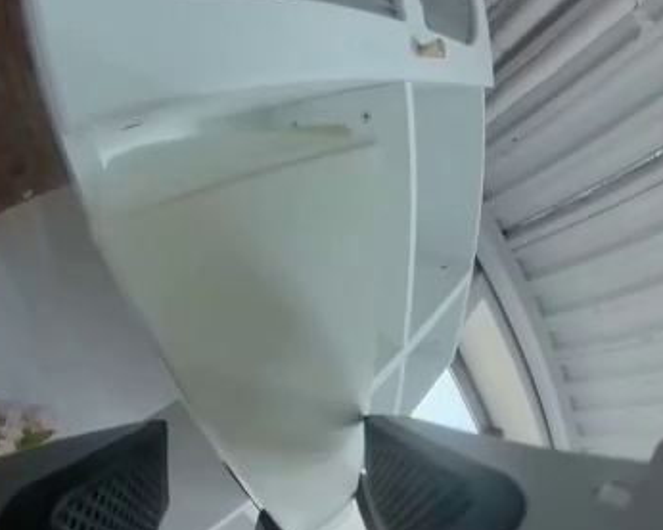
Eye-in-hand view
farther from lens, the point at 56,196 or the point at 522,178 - The point at 522,178
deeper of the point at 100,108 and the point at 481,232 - The point at 481,232
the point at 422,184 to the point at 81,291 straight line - 879 mm
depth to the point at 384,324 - 470 mm
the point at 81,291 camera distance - 560 mm
